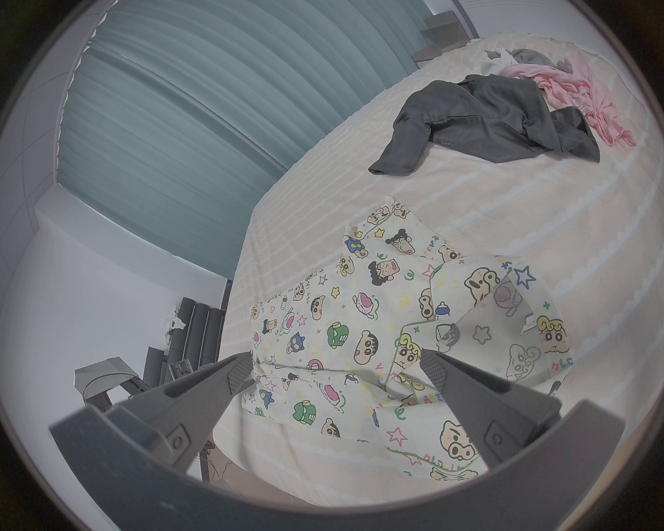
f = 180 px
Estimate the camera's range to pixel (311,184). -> 71.0 cm
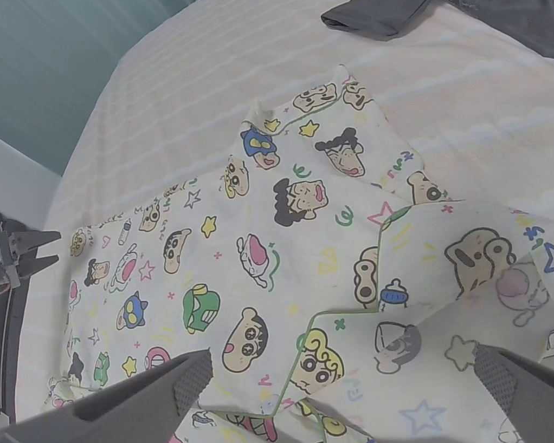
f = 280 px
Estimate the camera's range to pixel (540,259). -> 12.2 cm
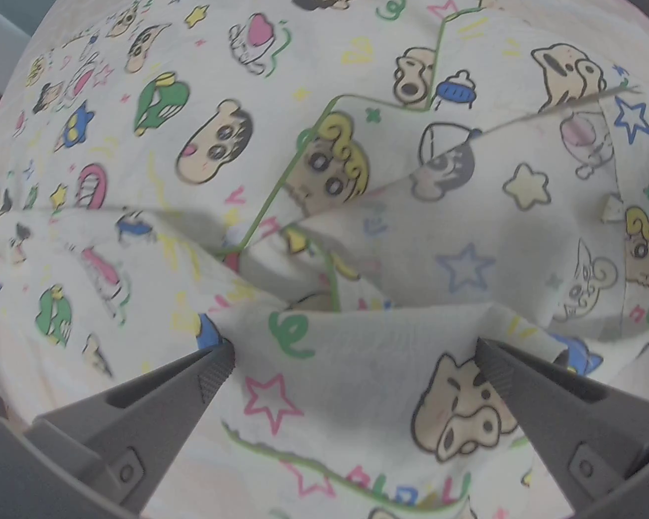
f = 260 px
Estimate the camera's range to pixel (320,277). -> 10.9 cm
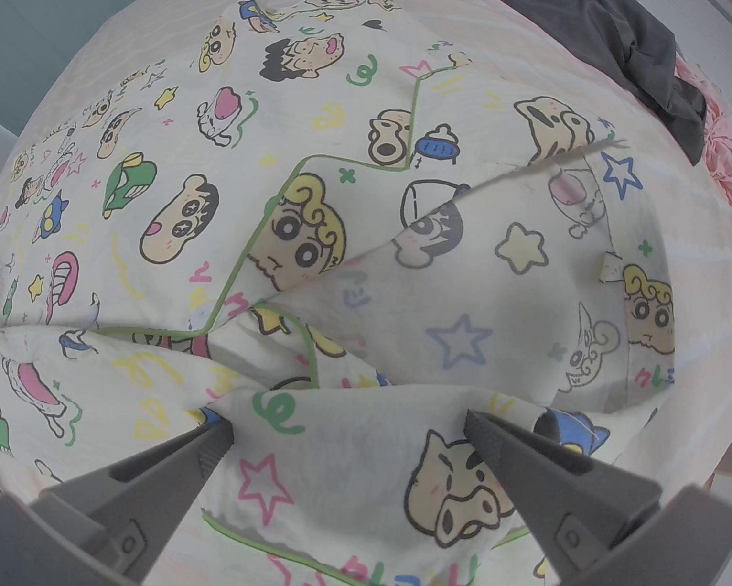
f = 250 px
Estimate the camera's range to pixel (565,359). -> 8.8 cm
